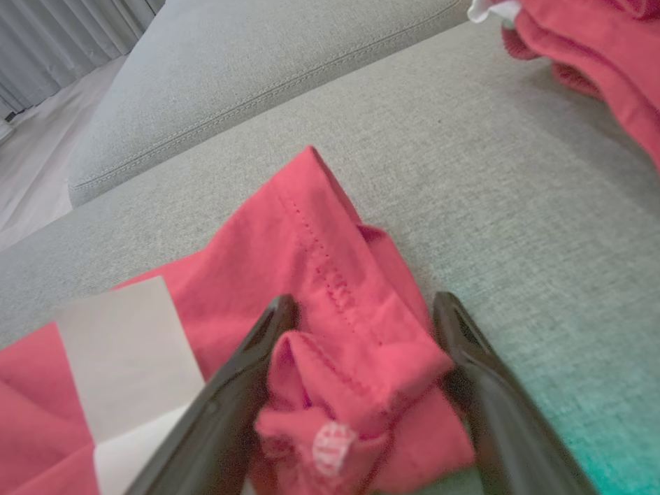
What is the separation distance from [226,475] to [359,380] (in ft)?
0.105

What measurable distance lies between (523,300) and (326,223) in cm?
5.7

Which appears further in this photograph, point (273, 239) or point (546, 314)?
point (273, 239)

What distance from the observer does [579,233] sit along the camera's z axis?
0.091 meters

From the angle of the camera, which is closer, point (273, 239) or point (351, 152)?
point (273, 239)

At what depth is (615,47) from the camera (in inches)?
3.56

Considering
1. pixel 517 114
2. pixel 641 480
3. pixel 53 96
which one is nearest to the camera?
pixel 641 480

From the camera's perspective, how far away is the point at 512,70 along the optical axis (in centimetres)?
16.0

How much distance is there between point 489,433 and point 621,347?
0.038 meters

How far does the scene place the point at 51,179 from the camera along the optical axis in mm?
1597

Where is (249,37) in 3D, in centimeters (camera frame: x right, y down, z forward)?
(-9.3, -24.7, 43.3)

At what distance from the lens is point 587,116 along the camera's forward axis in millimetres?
121

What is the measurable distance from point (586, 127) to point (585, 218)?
4.5 cm

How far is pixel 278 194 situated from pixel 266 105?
311 mm

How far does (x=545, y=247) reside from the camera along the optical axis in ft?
0.303

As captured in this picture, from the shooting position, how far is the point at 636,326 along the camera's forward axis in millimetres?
71

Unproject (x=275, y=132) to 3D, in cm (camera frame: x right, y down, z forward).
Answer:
(-3.1, -6.6, 20.8)

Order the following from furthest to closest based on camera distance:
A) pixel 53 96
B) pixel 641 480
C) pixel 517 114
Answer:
1. pixel 53 96
2. pixel 517 114
3. pixel 641 480

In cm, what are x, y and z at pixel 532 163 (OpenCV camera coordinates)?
(6.9, -2.9, 11.5)

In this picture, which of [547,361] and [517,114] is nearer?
[547,361]

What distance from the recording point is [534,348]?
0.250 feet

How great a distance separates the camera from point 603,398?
2.56 inches

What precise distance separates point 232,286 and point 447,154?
0.093 metres
